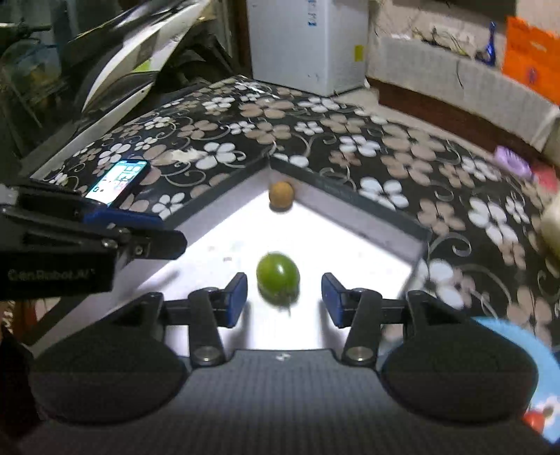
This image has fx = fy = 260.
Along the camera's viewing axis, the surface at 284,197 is 24.6 cm out.
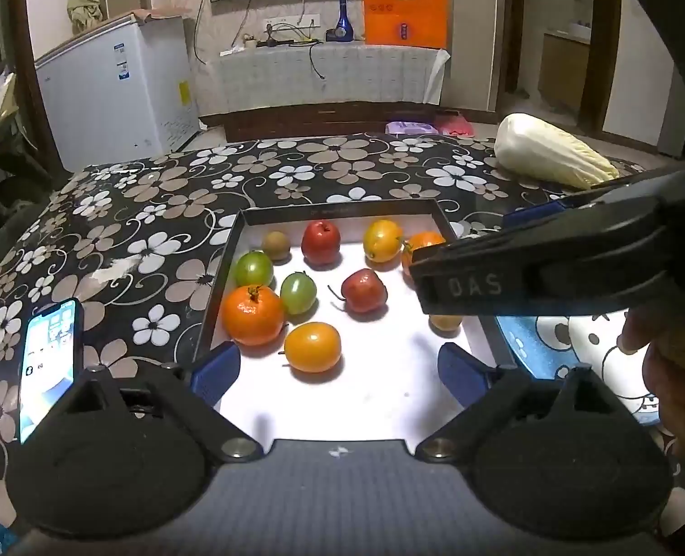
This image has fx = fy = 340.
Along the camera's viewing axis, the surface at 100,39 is 103.1 cm out.
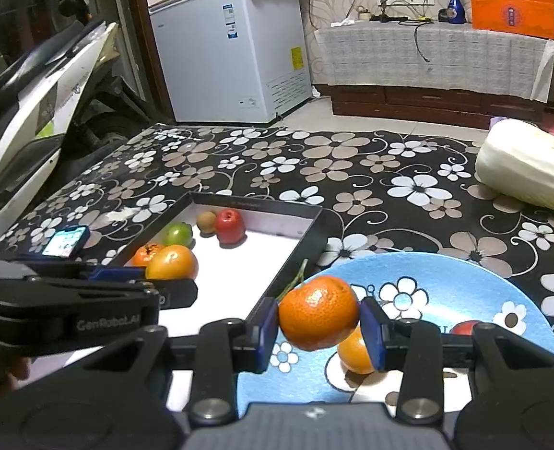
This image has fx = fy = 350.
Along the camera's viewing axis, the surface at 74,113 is 109.5 cm out.
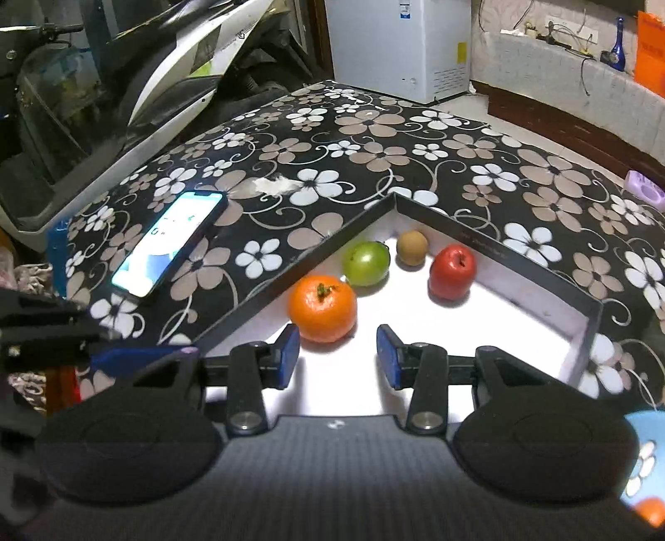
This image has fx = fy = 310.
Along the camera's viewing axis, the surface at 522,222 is 25.3 cm out.
